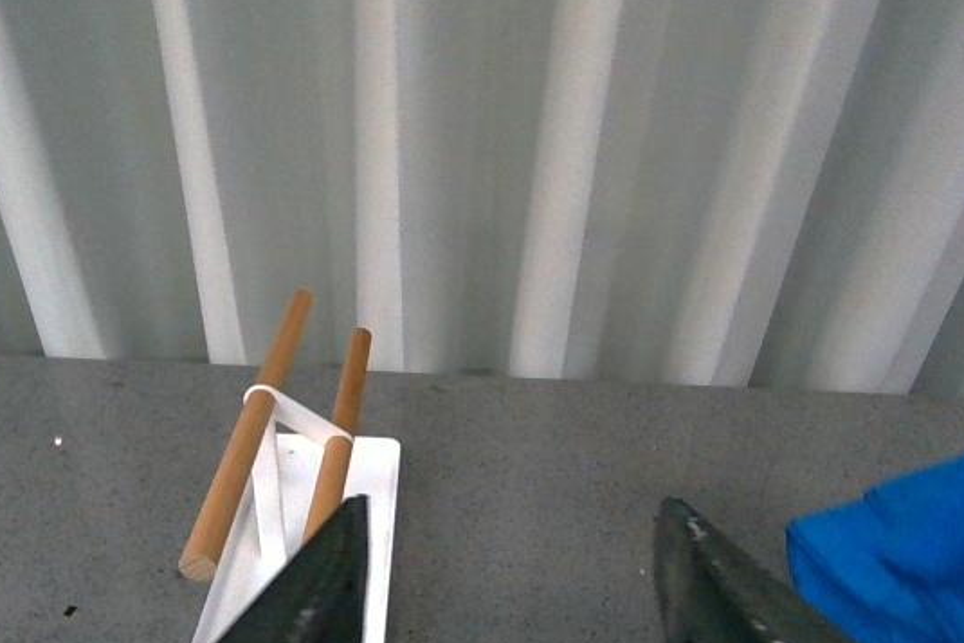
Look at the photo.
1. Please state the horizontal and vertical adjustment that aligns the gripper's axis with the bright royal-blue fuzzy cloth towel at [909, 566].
22.3 centimeters right / 18.6 centimeters down
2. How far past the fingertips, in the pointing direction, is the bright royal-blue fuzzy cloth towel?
17.8 centimeters
